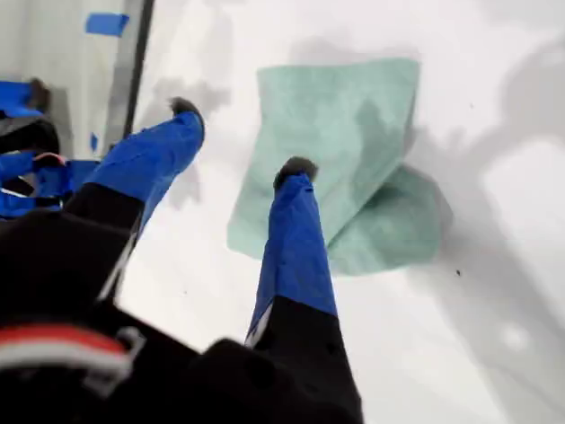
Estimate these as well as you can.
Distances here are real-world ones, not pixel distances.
- Distance (pixel x=492, y=98, pixel x=220, y=216): 297 mm
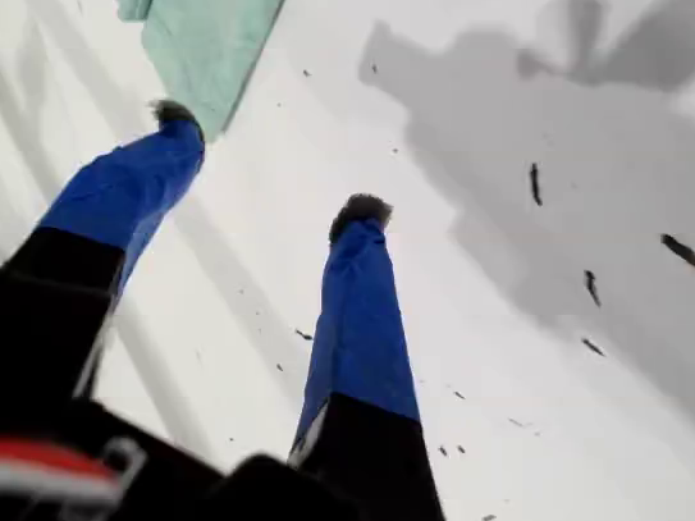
- Distance (pixel x=375, y=114, pixel x=356, y=182): 30 mm
